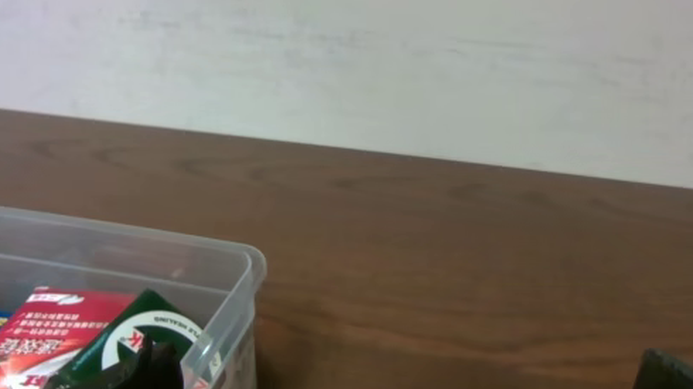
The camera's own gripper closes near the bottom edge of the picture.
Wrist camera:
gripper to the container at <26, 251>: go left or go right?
left
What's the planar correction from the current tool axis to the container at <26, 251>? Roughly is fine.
left 9 inches; down 2 inches
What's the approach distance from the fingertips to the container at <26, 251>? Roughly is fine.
6 inches
